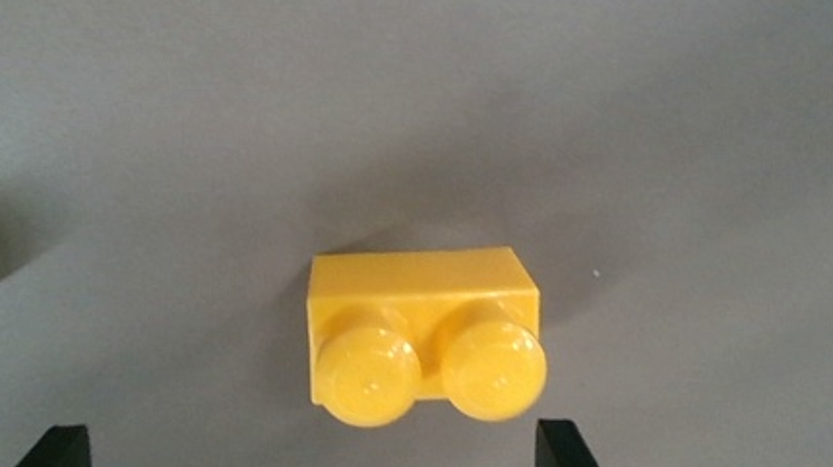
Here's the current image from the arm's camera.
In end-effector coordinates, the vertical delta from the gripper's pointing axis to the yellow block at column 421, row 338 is one centimetre up.
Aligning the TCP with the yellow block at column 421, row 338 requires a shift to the right.
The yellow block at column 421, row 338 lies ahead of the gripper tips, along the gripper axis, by four centimetres.
